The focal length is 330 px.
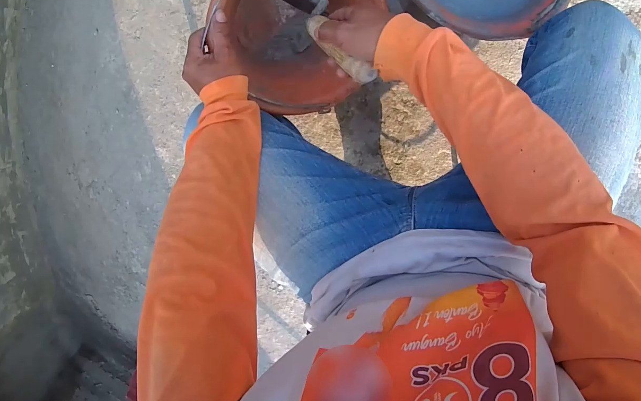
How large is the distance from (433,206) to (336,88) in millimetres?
235

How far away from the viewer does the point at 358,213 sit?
373 mm

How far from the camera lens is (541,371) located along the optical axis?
144 millimetres

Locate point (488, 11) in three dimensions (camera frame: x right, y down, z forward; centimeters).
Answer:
(24.1, -27.6, 37.1)

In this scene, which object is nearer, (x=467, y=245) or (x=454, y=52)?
(x=454, y=52)

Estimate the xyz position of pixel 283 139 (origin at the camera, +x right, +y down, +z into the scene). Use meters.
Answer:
(-0.047, -0.077, 0.404)

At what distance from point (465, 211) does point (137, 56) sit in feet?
2.56

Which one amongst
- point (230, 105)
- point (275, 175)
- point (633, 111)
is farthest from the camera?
point (275, 175)

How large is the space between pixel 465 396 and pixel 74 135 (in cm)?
114.5

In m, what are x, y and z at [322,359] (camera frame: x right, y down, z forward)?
(-0.001, 0.119, 0.224)

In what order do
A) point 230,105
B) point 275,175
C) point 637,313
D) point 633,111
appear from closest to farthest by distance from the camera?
point 637,313, point 633,111, point 230,105, point 275,175

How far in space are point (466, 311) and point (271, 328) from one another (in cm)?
82.7

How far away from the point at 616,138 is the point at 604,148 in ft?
0.06

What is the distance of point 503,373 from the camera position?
15.0cm

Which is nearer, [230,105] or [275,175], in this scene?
[230,105]

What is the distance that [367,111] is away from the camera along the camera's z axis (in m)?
0.58

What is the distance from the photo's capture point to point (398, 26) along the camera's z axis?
0.797 ft

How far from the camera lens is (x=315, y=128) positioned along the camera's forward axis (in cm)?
62.4

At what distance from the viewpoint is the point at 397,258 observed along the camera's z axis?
31.3cm

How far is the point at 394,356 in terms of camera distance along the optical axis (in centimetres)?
19.9

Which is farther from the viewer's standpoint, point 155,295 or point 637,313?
point 155,295

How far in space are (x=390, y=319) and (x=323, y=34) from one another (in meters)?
0.27

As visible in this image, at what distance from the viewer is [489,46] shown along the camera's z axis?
0.47 m
